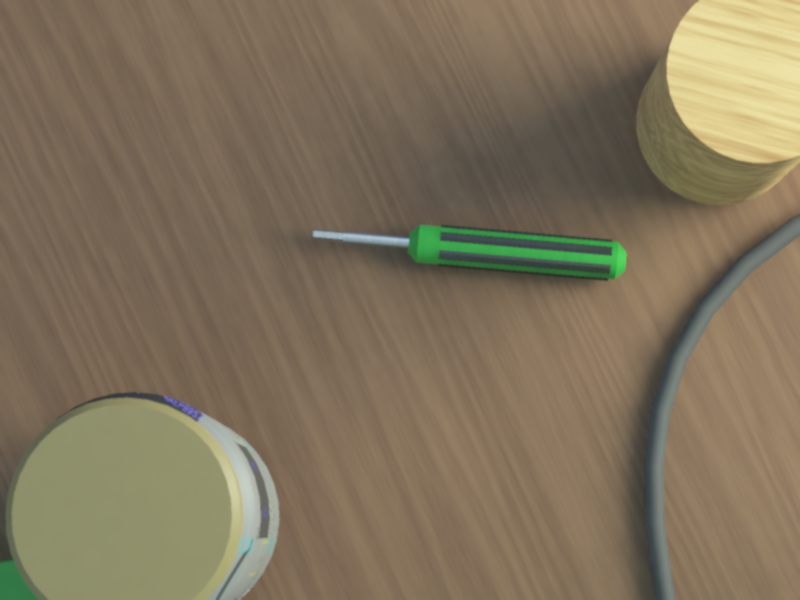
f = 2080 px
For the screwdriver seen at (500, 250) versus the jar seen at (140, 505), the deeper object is the screwdriver.
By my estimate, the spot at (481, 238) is 67.4cm from the camera.
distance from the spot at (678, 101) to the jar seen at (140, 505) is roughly 19.8cm
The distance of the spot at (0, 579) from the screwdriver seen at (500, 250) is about 18.8cm.
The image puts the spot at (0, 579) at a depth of 63.6cm.
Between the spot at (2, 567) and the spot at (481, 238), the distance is 18.3cm.
